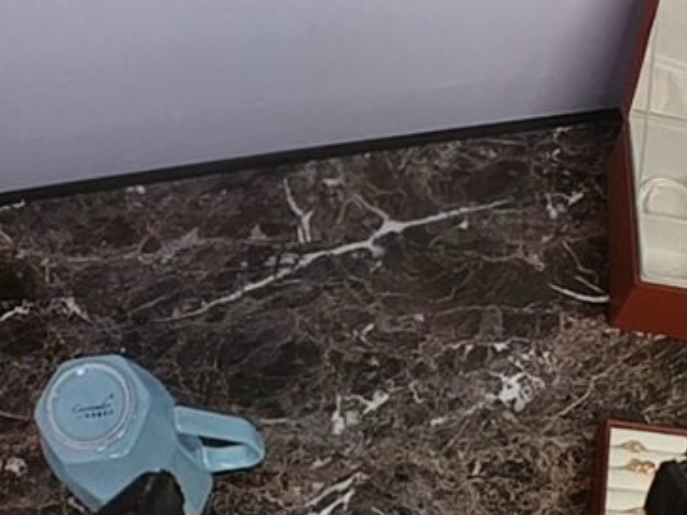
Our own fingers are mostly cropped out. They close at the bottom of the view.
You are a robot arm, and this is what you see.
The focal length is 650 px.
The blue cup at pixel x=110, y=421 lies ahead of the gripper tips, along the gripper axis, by 13.1 centimetres.
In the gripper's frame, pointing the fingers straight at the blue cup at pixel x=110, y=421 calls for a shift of 14.3 centimetres left and 13.2 centimetres down.
